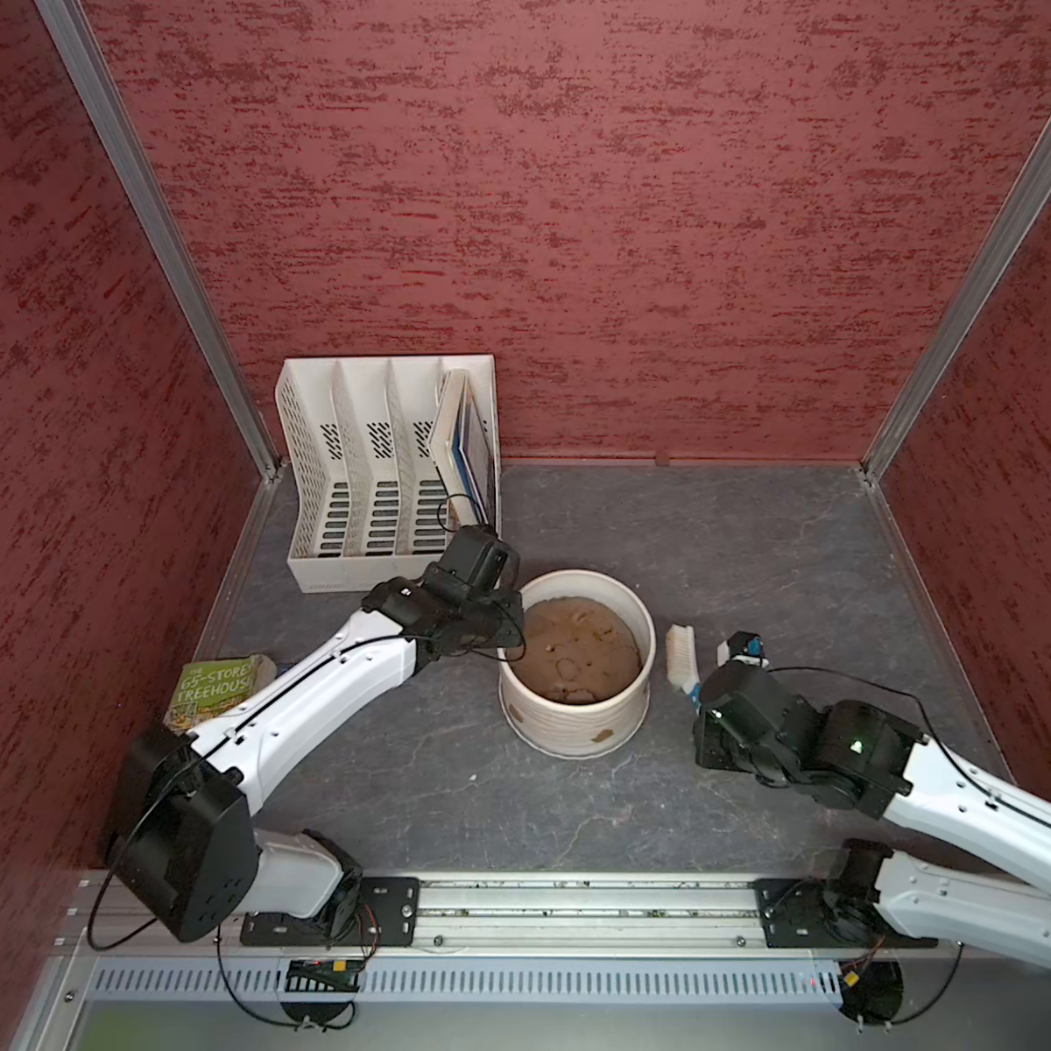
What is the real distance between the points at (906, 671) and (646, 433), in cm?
59.2
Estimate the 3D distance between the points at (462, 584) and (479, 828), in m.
0.385
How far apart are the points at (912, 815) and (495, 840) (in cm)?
50.5
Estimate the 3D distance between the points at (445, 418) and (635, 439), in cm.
43.3
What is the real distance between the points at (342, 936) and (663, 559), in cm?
70.7
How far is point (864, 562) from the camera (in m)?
1.098
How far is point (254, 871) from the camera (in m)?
0.461
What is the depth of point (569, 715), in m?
0.741
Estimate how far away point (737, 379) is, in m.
1.116
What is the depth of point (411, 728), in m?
0.906
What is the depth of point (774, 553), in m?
1.107
